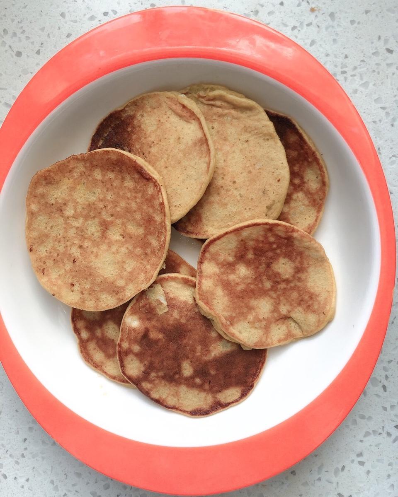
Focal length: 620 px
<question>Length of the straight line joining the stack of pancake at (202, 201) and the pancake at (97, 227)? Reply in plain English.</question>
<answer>The real-world distance between the stack of pancake at (202, 201) and the pancake at (97, 227) is approximately 5.7 cm.</answer>
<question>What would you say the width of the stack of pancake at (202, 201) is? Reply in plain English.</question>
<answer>The width across the stack of pancake at (202, 201) works out to 15.6 cm.</answer>
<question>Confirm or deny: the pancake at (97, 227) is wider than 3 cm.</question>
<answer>yep</answer>
